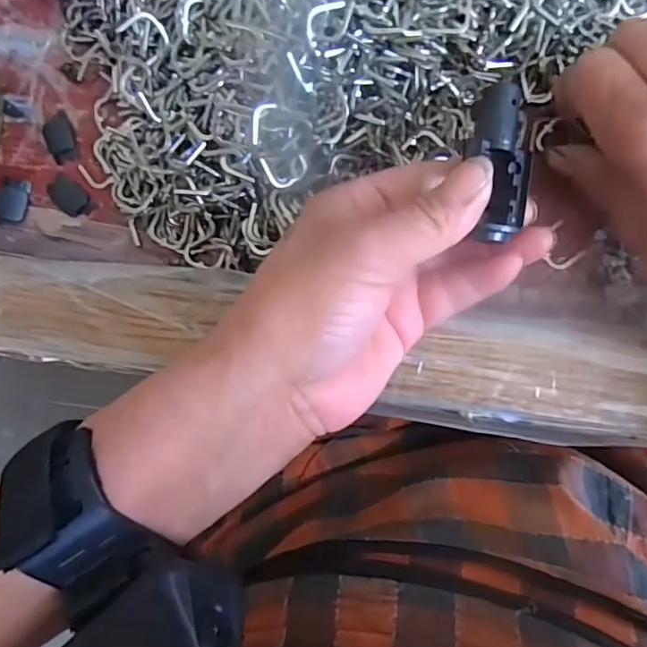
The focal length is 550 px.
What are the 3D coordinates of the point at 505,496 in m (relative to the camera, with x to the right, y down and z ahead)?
(0.093, 0.088, 0.293)

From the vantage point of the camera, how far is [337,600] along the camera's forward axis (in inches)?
10.03

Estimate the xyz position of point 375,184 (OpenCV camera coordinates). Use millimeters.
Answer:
(18, -49, 191)

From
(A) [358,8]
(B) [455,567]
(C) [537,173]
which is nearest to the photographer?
(A) [358,8]

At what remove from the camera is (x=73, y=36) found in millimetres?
251

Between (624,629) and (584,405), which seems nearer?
(584,405)

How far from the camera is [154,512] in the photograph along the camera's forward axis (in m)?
0.175

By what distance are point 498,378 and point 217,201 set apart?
0.135 metres

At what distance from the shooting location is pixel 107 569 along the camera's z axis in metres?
0.174

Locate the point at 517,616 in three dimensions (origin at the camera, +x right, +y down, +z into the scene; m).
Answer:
(0.081, 0.122, 0.244)

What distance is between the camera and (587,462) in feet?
1.051

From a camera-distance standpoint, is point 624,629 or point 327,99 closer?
point 327,99

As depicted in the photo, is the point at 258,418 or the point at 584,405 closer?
the point at 258,418

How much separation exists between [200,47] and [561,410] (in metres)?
0.204

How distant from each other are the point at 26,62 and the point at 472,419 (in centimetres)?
27.0

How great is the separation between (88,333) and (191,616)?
129 mm

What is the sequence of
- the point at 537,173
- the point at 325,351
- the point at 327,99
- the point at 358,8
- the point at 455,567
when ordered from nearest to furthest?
the point at 325,351 < the point at 358,8 < the point at 327,99 < the point at 537,173 < the point at 455,567

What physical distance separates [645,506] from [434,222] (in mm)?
231

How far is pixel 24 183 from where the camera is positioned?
0.254 m

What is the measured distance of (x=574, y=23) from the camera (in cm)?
22.1

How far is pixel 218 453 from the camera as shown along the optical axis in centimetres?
16.9

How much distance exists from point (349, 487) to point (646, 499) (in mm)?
160

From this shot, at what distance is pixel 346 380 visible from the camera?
0.175 meters
